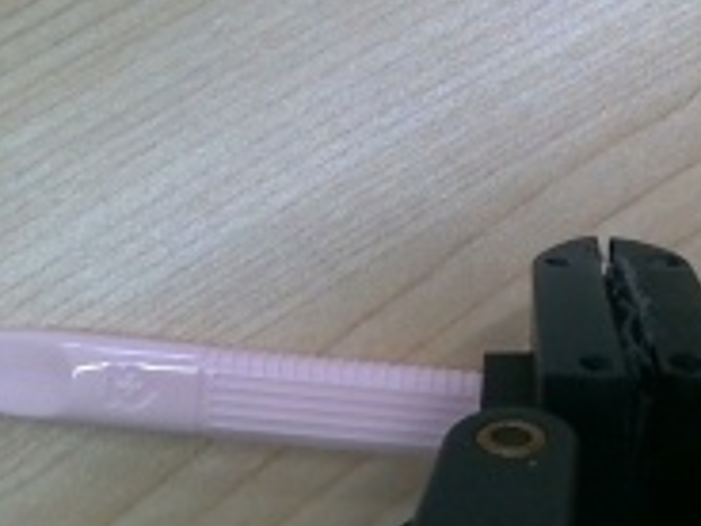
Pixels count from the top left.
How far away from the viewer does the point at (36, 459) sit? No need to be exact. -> I'd say 12 cm.
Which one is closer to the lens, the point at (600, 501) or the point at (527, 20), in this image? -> Closer: the point at (600, 501)
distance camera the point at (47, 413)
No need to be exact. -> 12 cm from the camera.
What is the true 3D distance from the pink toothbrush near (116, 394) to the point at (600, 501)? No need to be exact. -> Best guess: 7 cm.
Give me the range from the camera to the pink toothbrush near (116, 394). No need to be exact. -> About 12 cm from the camera.
